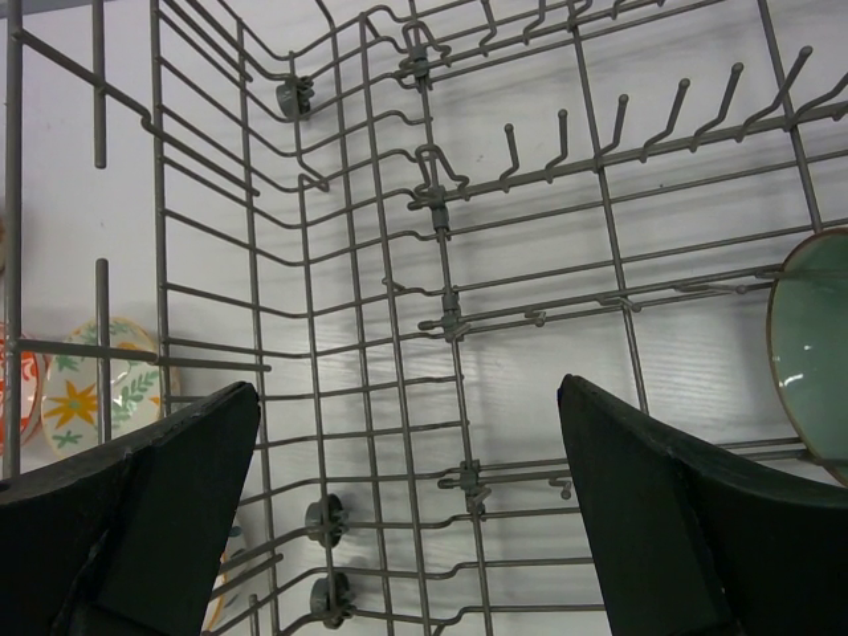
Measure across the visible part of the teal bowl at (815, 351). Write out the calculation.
True size ≈ 10.5 cm
Edges: (806, 240), (806, 447)
Size in the image = 447 - 240 = 207 px
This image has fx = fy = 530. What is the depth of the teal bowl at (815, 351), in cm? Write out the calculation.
Distance = focal length · true size / size in the image = 530 · 10.5 / 207 = 26.9 cm
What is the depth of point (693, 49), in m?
0.352
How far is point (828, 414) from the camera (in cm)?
27.6
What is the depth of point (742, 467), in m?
0.084
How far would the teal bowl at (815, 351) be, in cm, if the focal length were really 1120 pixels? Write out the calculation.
Distance = focal length · true size / size in the image = 1120 · 10.5 / 207 = 56.8 cm
